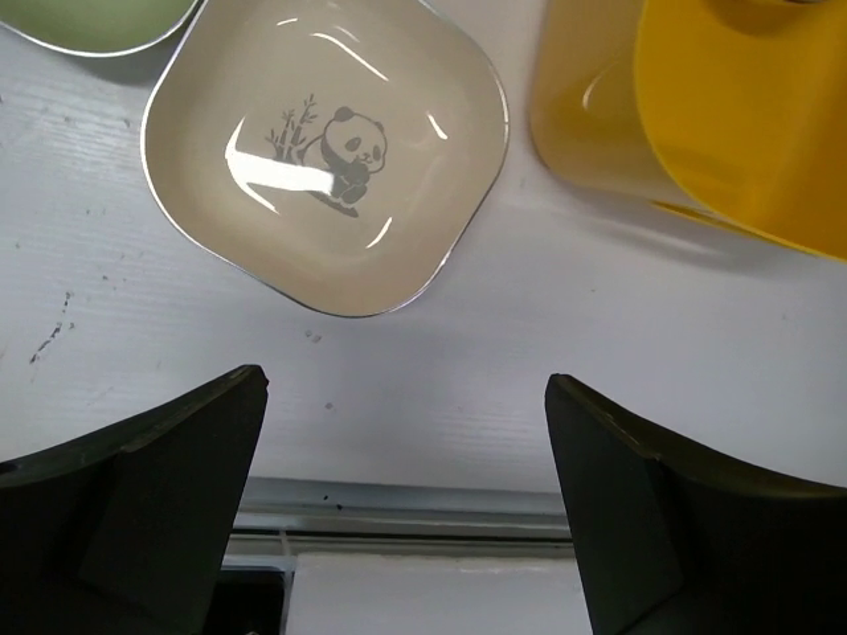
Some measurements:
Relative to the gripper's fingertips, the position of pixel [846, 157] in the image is higher.
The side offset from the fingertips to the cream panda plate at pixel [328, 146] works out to 4 centimetres left.
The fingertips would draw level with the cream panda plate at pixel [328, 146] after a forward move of 15 centimetres.
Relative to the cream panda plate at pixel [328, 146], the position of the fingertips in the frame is lower.
